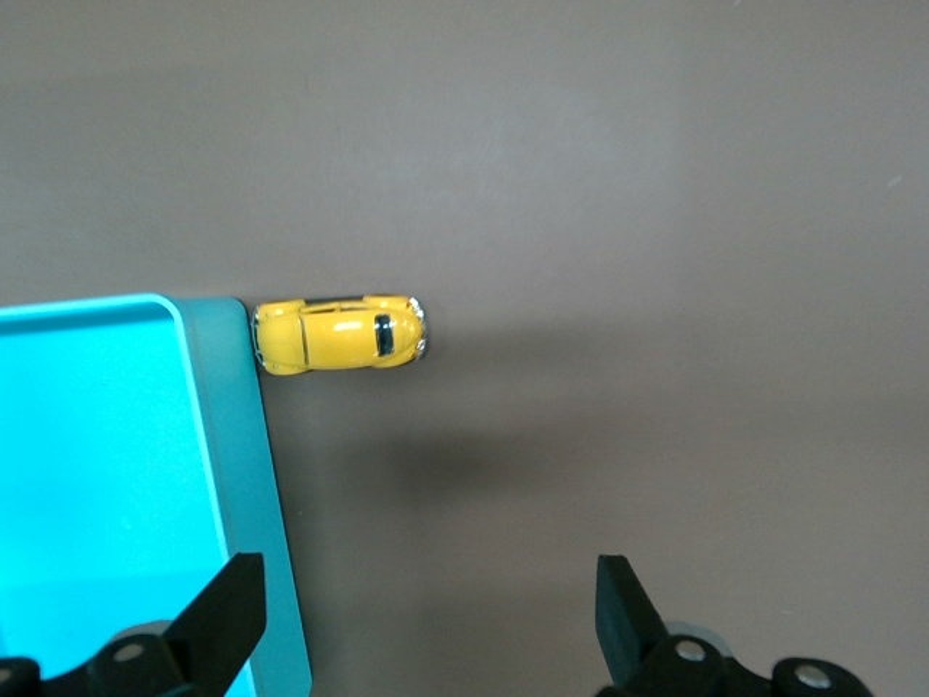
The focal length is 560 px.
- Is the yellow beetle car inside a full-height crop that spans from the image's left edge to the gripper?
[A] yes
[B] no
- A
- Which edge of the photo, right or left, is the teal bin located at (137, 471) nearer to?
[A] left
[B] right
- A
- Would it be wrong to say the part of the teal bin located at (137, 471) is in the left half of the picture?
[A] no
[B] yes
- A
